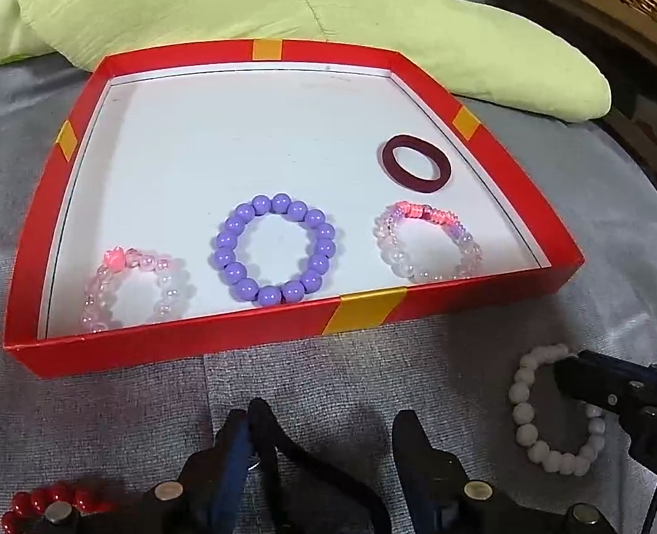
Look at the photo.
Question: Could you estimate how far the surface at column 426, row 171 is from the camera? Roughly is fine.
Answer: Relative to the camera, the surface at column 426, row 171 sits at a depth of 23 cm.

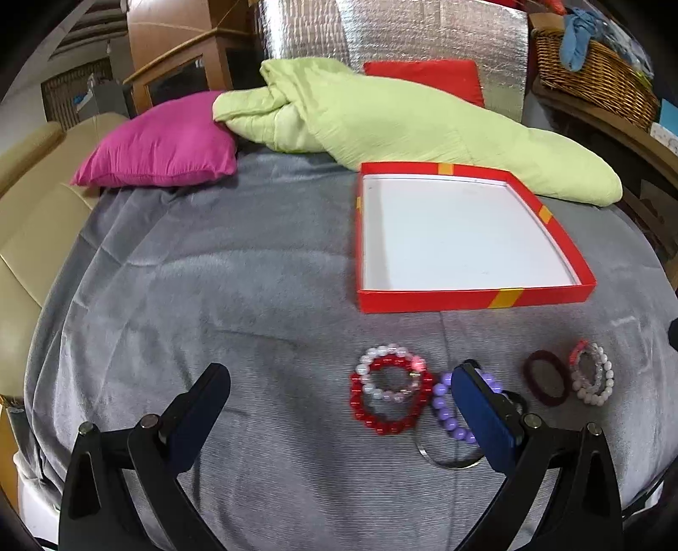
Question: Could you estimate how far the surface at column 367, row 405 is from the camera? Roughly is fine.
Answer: Relative to the camera, the surface at column 367, row 405 sits at a depth of 17 cm.

